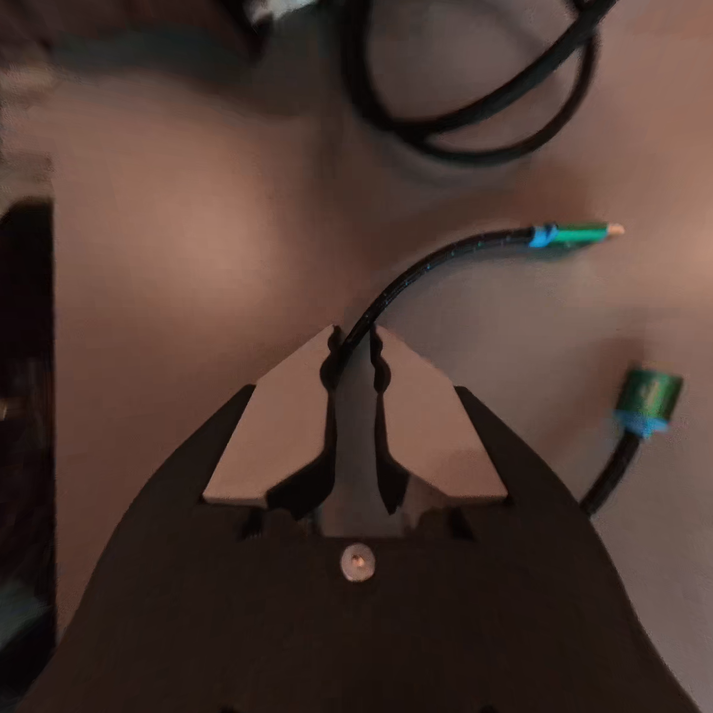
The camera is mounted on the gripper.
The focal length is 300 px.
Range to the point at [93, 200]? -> 15.2 centimeters.
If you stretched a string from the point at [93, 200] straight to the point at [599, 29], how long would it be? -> 28.7 centimeters.
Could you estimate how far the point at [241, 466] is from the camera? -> 7.0 centimeters.
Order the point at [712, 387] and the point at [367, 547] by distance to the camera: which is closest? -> The point at [367, 547].
